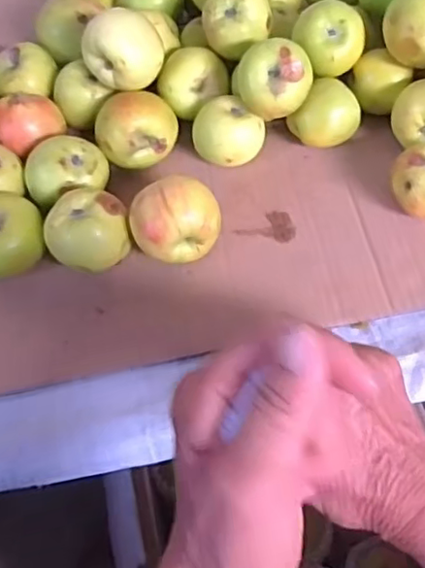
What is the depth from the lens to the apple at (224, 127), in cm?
51.9
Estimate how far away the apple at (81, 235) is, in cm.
45.9
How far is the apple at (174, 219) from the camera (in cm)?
45.9
